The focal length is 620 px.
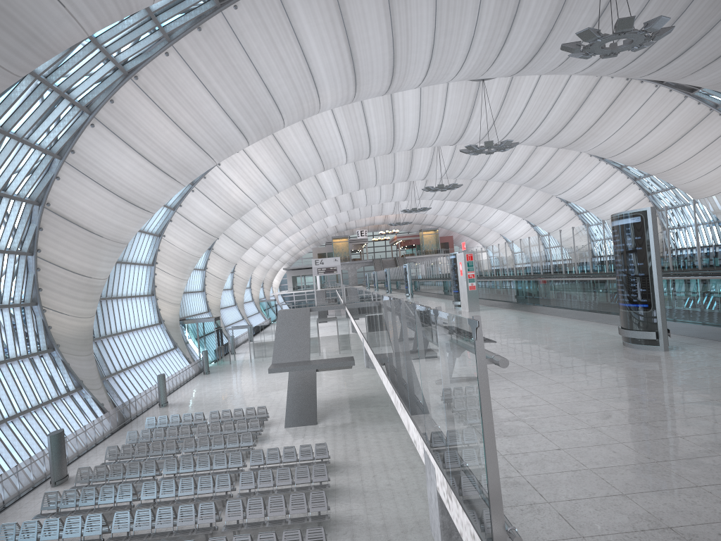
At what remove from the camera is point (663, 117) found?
152 ft

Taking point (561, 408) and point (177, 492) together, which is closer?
point (561, 408)

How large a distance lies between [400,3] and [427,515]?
2050 centimetres

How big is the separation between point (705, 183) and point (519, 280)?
136 feet

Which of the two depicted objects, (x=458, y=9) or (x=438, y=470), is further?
(x=458, y=9)

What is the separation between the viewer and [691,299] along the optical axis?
930cm

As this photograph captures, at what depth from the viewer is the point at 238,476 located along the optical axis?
21.0 metres

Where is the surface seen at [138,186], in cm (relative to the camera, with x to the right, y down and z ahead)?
(-1046, -396, 2940)

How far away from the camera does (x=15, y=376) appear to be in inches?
1014

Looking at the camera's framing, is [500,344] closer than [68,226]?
Yes

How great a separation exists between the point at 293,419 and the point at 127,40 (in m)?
17.0

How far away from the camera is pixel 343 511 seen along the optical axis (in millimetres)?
16975

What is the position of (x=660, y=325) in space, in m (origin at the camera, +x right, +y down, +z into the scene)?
(3.89, 0.71, 8.09)

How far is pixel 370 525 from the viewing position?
1590 centimetres

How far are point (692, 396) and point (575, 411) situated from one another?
1090 millimetres

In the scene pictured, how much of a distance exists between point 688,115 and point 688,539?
50.1 meters

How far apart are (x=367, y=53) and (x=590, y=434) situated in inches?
1056

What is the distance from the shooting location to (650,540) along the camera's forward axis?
2.79 meters

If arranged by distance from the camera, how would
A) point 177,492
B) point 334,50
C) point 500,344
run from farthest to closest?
1. point 334,50
2. point 177,492
3. point 500,344

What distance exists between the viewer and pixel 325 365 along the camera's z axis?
25914mm

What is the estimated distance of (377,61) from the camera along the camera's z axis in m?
29.7

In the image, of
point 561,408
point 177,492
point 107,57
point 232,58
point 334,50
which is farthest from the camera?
point 334,50

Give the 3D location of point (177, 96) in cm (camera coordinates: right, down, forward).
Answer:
(-784, -745, 2669)
